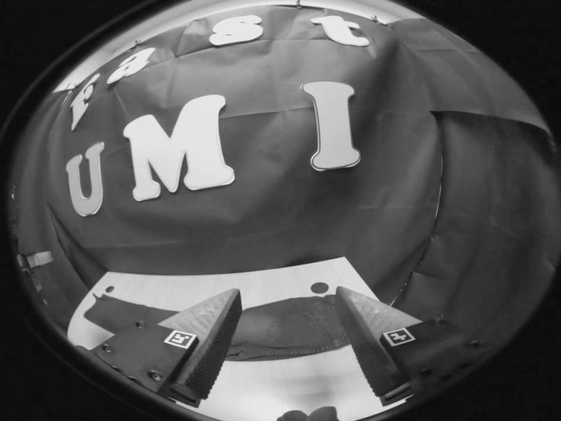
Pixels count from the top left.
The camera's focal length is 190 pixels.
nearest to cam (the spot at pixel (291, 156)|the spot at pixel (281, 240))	The spot at pixel (291, 156).
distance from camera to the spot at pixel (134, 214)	50.4 centimeters.
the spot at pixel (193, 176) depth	49.1 centimeters.
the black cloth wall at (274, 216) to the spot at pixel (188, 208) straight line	27.0 centimeters.
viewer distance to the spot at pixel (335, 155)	52.5 centimeters.
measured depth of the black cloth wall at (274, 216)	57.5 centimeters.
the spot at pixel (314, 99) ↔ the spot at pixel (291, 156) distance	21.7 centimeters.
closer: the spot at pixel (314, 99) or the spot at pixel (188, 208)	The spot at pixel (314, 99).
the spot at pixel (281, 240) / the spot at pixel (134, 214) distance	52.9 centimeters.
